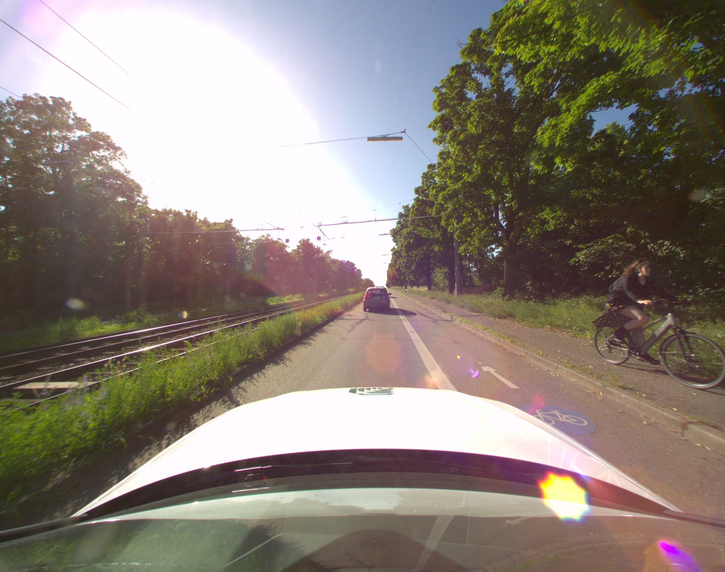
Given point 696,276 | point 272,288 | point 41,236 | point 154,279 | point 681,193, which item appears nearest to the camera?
point 696,276

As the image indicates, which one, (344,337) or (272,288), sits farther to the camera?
(272,288)

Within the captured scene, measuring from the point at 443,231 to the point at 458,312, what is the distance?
13239mm

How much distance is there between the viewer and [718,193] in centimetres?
867

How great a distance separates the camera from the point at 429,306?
732 inches

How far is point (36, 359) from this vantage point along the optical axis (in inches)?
283

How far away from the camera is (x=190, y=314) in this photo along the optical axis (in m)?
15.2

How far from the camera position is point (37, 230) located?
62.1ft

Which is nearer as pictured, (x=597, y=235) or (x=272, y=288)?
(x=597, y=235)

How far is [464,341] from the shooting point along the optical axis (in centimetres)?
735

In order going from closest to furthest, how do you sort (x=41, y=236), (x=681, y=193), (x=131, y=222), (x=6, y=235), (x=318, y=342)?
(x=318, y=342), (x=681, y=193), (x=6, y=235), (x=41, y=236), (x=131, y=222)

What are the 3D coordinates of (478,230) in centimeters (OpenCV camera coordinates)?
(662, -318, 1626)

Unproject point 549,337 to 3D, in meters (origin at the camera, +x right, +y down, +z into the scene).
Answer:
(4.59, 1.33, 6.85)

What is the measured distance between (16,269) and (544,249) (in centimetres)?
3544

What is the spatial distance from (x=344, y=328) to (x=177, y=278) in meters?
31.1

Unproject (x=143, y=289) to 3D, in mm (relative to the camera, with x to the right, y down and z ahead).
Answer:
(-23060, 541, 27849)

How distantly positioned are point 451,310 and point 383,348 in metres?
9.61

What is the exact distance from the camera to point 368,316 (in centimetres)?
1417

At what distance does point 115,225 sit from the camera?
1918 centimetres

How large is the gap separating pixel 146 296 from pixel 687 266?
3845 centimetres

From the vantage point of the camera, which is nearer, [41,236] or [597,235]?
[597,235]

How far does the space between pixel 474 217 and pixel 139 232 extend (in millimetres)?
30809

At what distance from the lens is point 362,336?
827 cm
